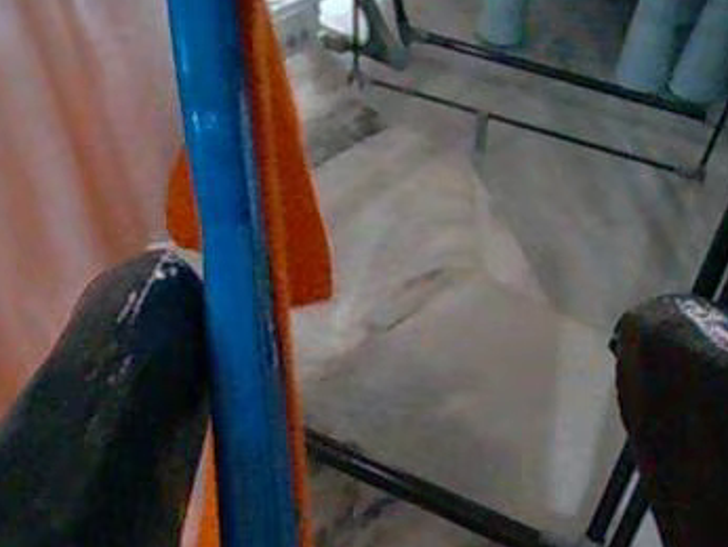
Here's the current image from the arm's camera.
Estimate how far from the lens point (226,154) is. Close to 9.2 cm.
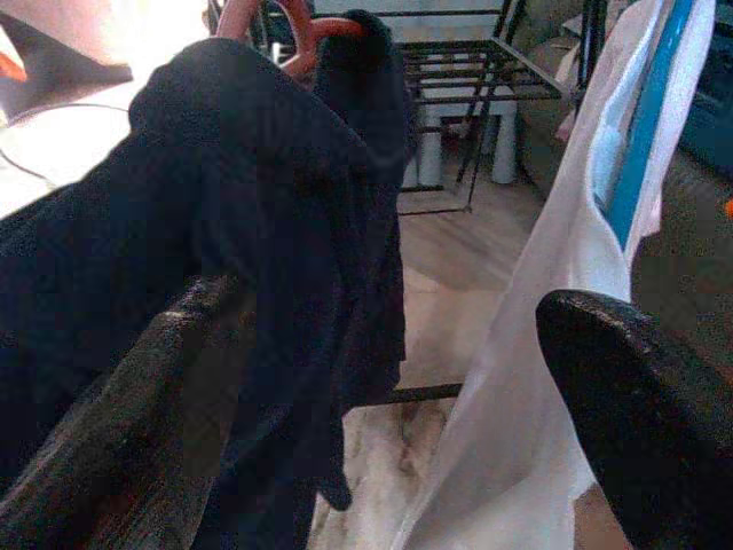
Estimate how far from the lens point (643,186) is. Close to 18.2 cm.
